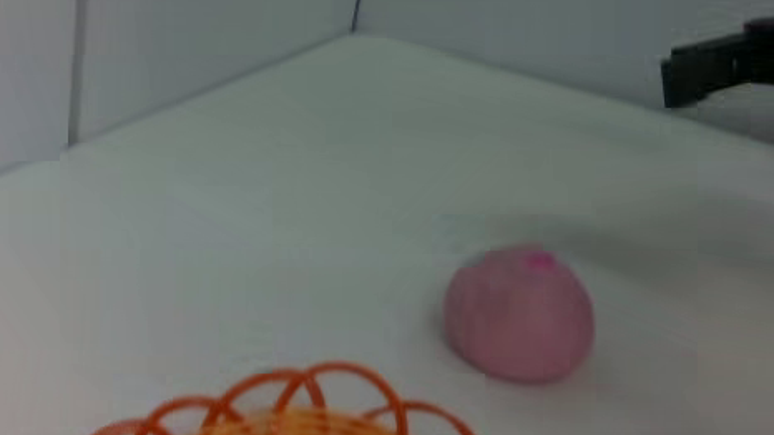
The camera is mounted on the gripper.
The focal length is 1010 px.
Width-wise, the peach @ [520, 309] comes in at 6.5 cm.
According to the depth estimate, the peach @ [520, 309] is 43.6 cm from the camera.
